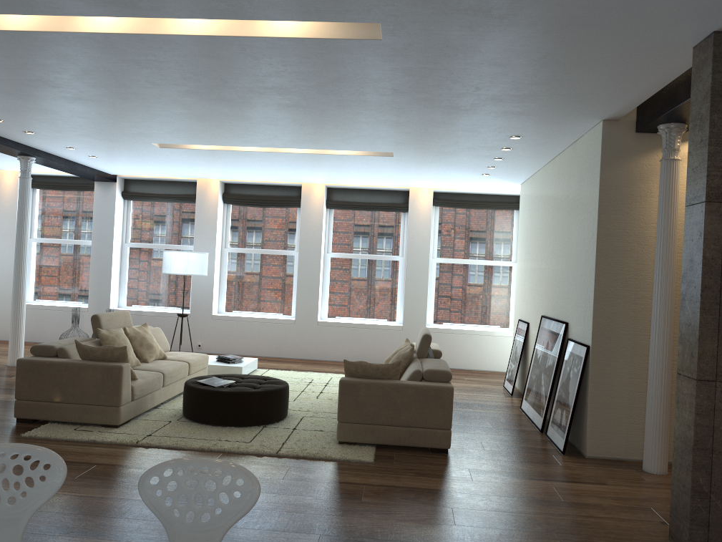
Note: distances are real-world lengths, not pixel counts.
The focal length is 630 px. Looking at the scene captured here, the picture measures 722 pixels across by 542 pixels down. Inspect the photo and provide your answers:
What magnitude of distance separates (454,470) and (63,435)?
130 inches

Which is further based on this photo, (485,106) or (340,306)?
(340,306)

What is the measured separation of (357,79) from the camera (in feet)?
15.8

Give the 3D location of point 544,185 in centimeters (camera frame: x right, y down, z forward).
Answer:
(229, -106, 791)

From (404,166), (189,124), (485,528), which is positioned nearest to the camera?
(485,528)

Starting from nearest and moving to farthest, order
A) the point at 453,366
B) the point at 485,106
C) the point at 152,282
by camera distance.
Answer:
the point at 485,106
the point at 453,366
the point at 152,282

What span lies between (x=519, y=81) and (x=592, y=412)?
2953mm

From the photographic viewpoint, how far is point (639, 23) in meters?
3.54

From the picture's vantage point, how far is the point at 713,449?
357 centimetres

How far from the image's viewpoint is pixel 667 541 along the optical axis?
3.85m

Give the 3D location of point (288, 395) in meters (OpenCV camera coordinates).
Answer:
(-0.74, 1.26, 6.41)

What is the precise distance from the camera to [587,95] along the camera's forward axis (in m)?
4.94

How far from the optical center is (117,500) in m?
4.03

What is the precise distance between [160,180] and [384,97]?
23.4ft

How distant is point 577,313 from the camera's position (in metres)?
6.14

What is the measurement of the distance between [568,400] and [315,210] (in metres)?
6.07

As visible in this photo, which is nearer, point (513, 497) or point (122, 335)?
point (513, 497)

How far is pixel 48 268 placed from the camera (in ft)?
37.8

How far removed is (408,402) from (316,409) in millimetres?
1661

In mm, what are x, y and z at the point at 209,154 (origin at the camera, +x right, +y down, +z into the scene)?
(-2011, -1546, 8407)

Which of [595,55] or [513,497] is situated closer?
[595,55]

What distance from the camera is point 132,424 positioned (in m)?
5.87

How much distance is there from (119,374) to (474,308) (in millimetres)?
6713
